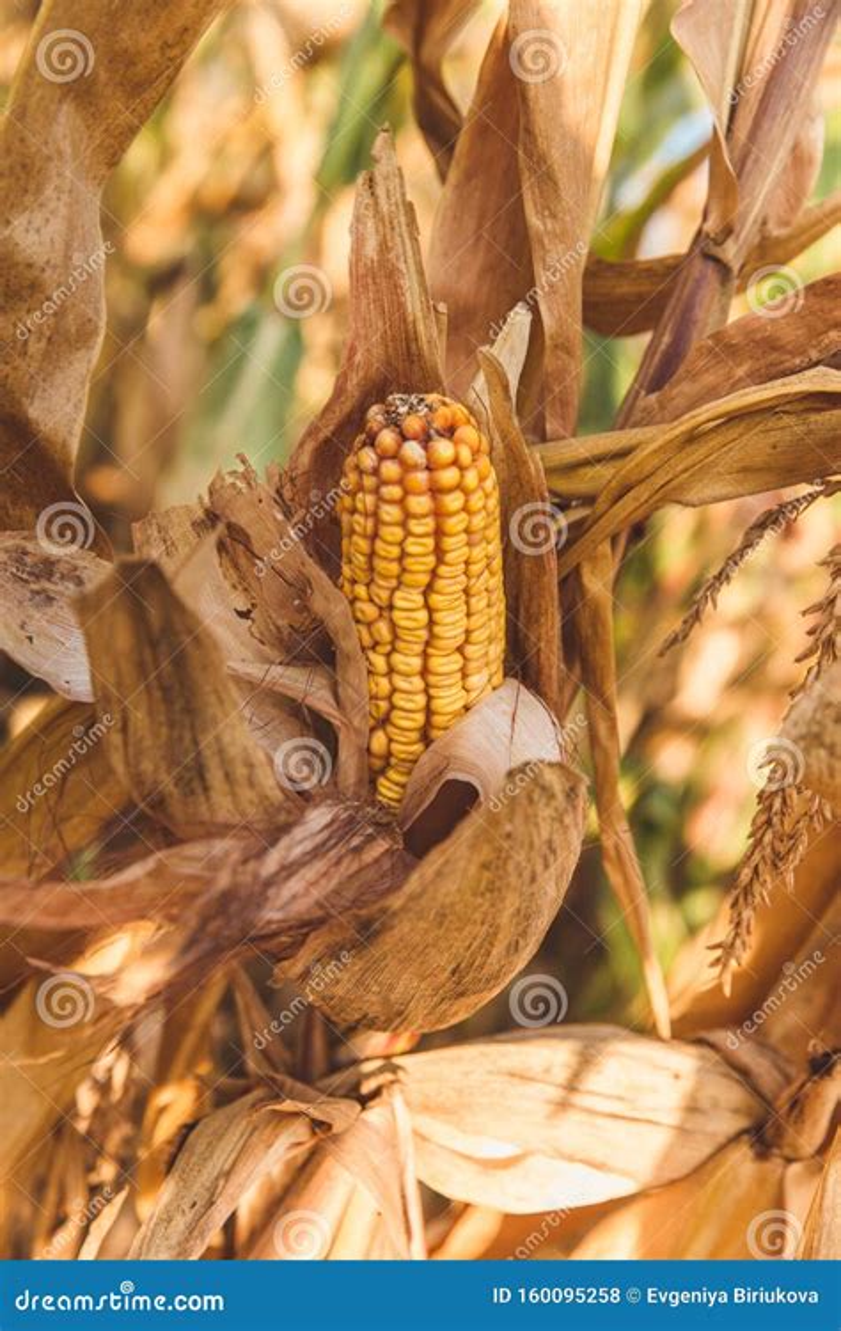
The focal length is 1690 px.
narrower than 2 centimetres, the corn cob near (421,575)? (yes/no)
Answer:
No
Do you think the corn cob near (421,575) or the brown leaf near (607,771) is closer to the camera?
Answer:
The corn cob
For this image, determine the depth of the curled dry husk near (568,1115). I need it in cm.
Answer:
Roughly 57.6 centimetres
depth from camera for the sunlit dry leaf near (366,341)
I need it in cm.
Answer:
Roughly 49.2 centimetres
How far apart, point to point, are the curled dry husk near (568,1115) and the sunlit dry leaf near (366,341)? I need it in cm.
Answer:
Roughly 26.9 centimetres
